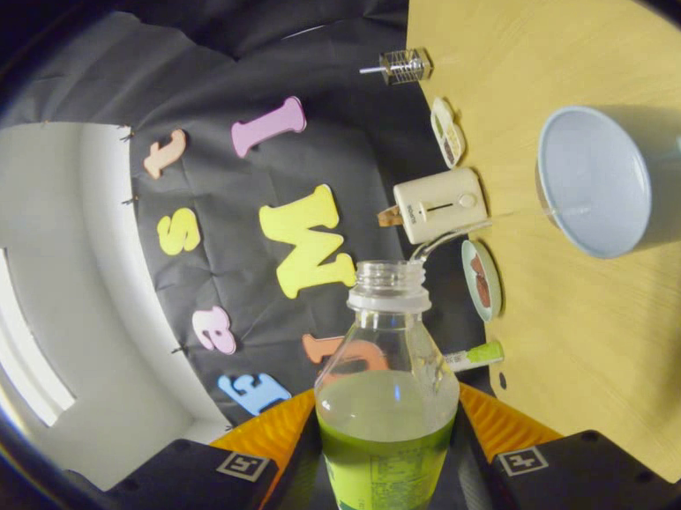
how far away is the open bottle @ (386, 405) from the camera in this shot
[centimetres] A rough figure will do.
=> Approx. 9 cm
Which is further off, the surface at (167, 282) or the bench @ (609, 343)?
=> The surface at (167, 282)
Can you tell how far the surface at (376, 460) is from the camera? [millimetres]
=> Approx. 86 mm
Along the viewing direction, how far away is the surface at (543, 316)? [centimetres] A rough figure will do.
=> Approx. 37 cm
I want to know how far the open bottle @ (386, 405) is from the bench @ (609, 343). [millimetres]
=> Approx. 285 mm
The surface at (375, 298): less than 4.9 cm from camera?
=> Nope
